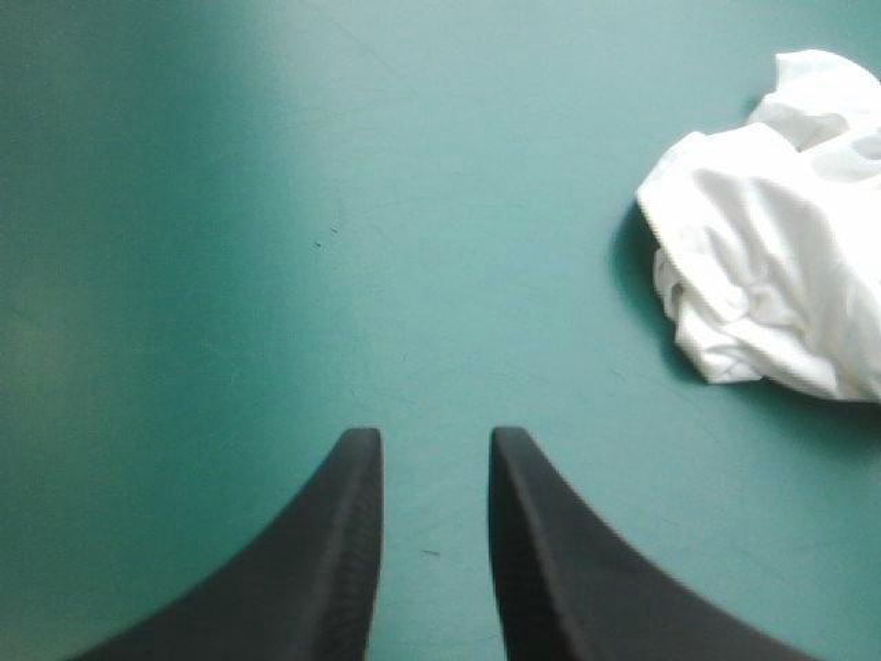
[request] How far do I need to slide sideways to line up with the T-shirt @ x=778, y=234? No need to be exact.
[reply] right: 18 centimeters
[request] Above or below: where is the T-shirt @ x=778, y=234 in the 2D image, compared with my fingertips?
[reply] above
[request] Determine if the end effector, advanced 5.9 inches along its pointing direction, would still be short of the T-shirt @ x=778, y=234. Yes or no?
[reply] yes
